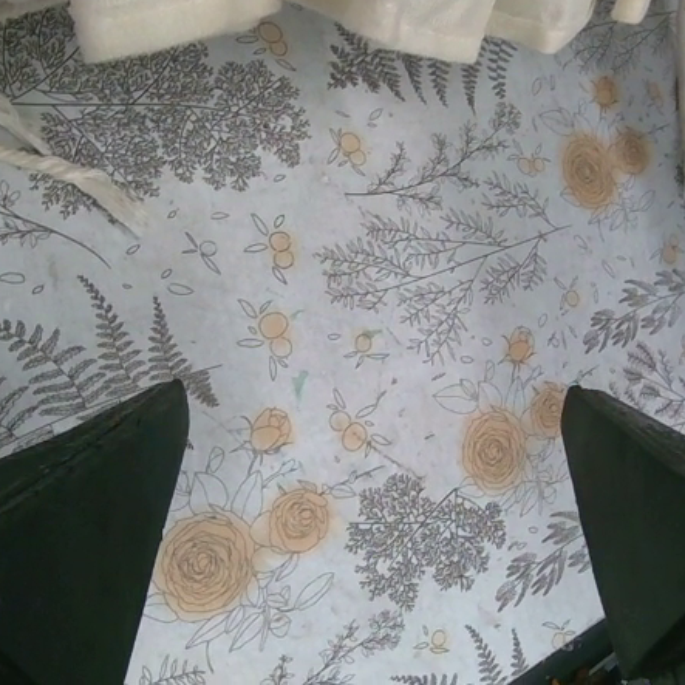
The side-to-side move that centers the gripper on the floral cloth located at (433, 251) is 1.0 inches right.
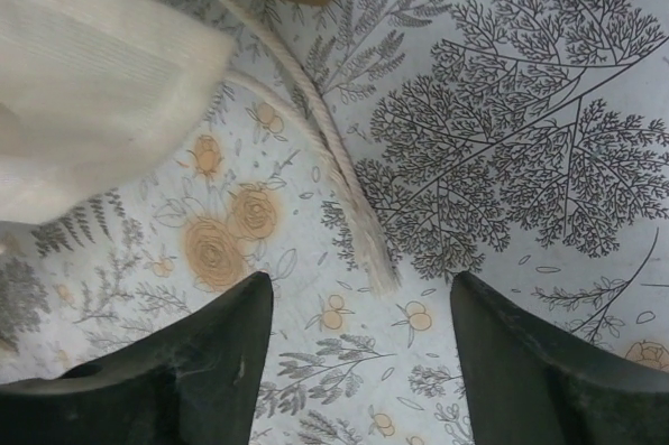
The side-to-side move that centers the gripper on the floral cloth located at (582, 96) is 3.1 inches right.
